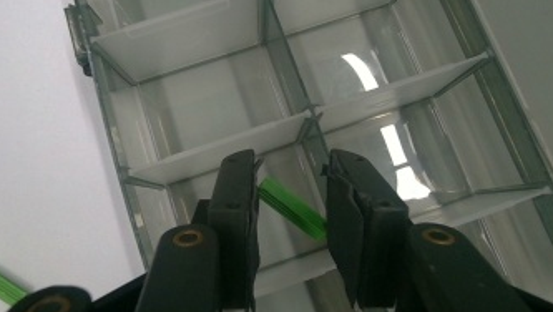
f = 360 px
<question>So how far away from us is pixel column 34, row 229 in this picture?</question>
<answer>15.0 centimetres</answer>
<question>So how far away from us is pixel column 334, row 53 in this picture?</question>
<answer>16.6 centimetres</answer>
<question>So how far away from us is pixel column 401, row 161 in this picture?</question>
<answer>15.9 centimetres</answer>
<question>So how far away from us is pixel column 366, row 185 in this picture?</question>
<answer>7.9 centimetres</answer>
